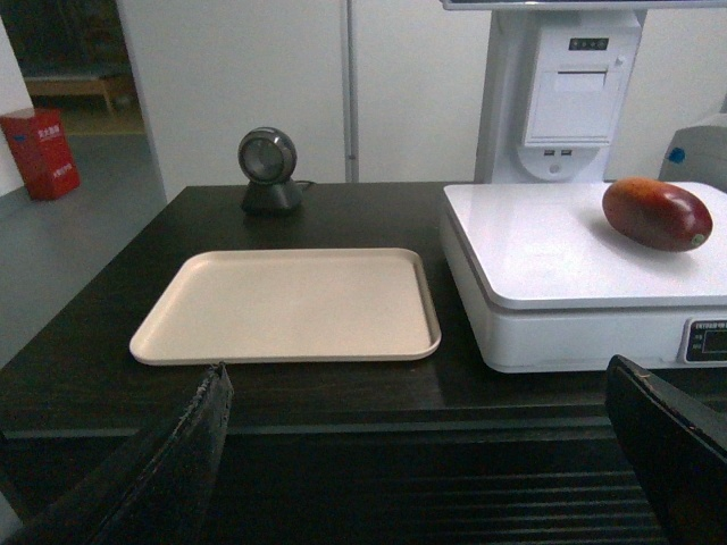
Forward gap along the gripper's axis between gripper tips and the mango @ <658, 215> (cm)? 30.2
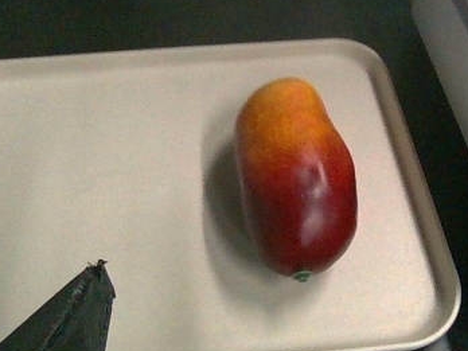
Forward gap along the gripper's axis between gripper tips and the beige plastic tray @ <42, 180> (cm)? 19.5
